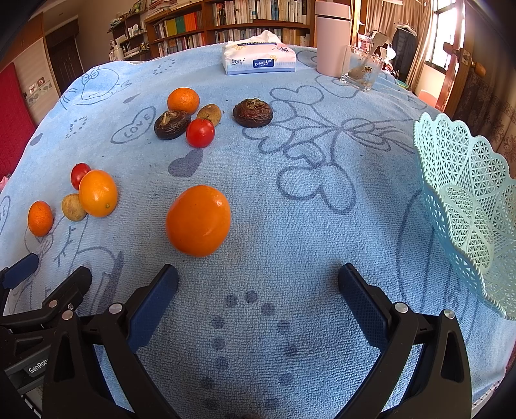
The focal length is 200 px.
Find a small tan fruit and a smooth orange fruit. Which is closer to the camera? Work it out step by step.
Small tan fruit: pixel (210, 112), depth ≈ 17.4 cm
Smooth orange fruit: pixel (197, 221), depth ≈ 10.0 cm
Comparison: 10.0 < 17.4
Closer: smooth orange fruit
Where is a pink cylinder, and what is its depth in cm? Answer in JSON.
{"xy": [330, 57], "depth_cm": 26.0}
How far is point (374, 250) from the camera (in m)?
0.113
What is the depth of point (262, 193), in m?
0.141
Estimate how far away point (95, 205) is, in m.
0.117
